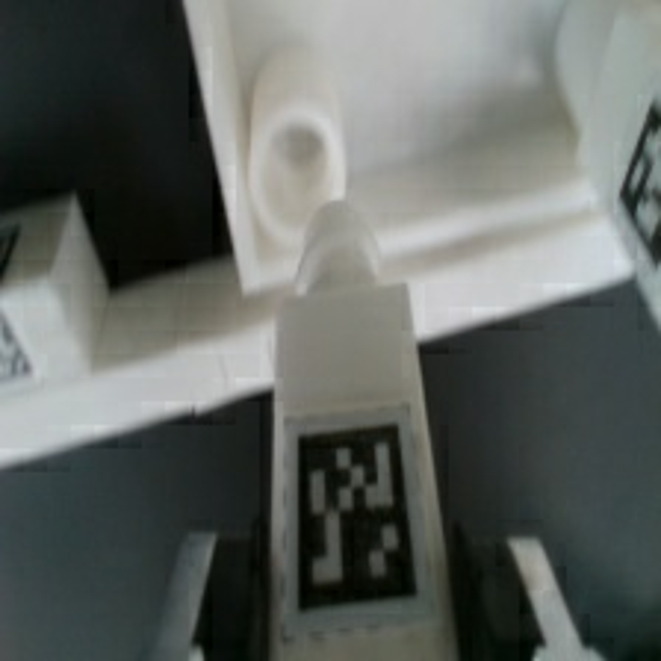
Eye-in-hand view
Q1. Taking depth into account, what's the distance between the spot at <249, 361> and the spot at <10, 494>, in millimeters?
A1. Straight line: 157 millimeters.

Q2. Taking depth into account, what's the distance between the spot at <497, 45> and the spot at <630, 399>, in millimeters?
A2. Straight line: 161 millimeters.

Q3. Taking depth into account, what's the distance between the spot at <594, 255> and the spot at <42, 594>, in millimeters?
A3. Straight line: 316 millimeters.

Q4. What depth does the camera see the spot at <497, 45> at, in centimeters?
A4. It's 18 centimeters away.

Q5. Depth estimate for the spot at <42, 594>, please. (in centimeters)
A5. Close to 28 centimeters.

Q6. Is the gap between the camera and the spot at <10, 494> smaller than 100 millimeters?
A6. no

